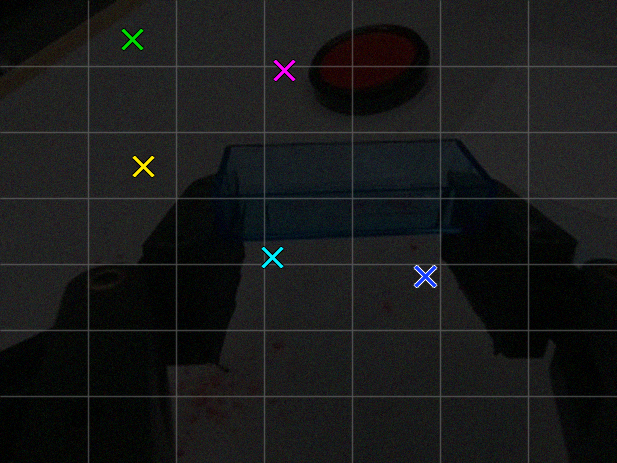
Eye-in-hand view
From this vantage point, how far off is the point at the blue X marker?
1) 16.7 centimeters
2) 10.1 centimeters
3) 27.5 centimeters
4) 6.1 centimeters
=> 1
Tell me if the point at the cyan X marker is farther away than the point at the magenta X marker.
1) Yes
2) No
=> 2
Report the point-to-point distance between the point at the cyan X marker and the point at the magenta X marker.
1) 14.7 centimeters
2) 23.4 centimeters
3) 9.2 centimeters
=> 1
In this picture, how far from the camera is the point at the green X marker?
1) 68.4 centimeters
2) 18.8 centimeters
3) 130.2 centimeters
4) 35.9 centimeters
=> 4
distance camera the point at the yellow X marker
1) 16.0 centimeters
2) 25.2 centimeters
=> 2
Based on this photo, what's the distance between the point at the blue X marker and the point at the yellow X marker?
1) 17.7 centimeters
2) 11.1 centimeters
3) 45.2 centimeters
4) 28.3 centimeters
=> 1
